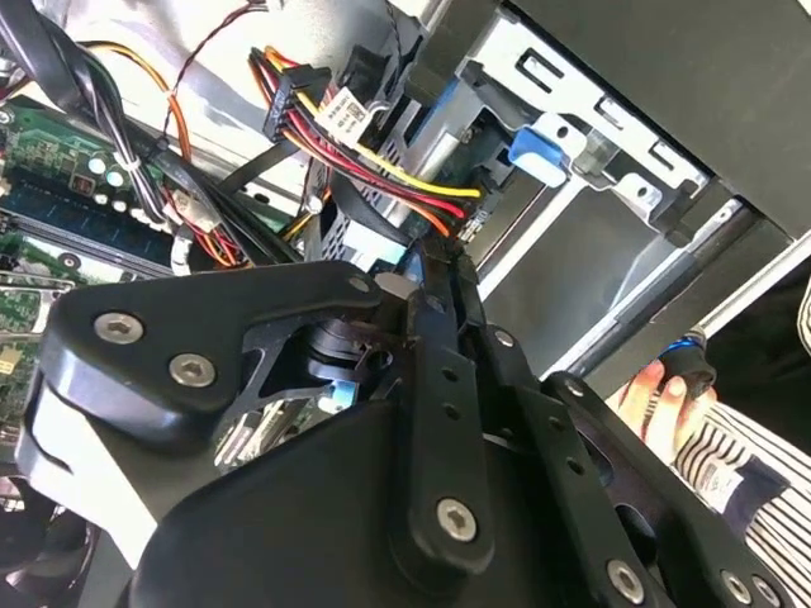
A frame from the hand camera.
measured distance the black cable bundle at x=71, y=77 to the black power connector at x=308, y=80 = 7.6 centimetres
